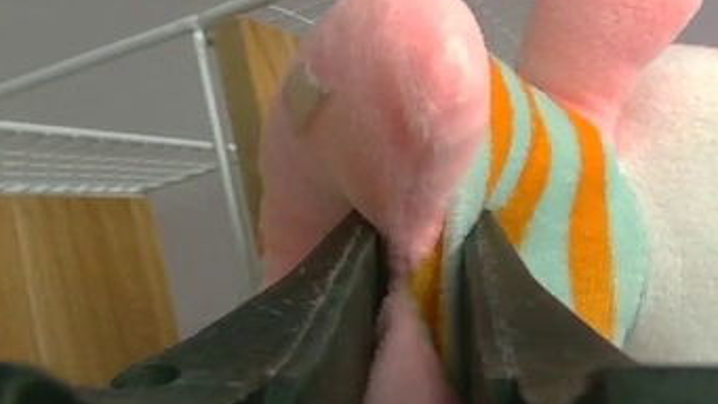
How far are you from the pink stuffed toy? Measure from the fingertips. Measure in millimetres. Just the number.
53
